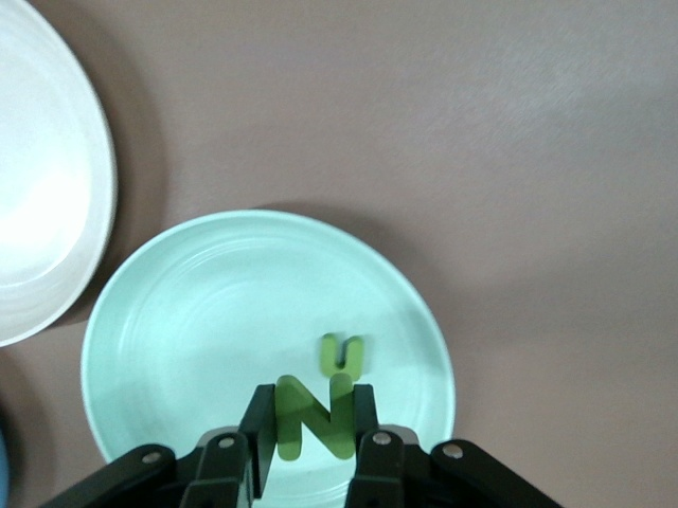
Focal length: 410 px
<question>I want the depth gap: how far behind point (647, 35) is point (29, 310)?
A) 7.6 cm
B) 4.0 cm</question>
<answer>B</answer>
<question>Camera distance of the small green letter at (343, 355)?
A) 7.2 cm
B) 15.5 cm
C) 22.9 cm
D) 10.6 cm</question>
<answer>C</answer>
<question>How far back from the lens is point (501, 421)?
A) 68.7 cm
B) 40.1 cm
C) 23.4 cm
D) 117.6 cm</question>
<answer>C</answer>
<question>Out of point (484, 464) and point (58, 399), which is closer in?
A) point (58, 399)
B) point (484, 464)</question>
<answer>B</answer>
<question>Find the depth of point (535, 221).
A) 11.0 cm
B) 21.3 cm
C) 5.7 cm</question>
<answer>B</answer>
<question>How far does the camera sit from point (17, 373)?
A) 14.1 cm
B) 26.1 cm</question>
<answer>B</answer>
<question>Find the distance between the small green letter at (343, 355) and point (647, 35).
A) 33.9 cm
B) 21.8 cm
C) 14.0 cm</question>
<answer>B</answer>
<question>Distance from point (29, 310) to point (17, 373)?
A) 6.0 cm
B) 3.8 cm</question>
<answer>A</answer>
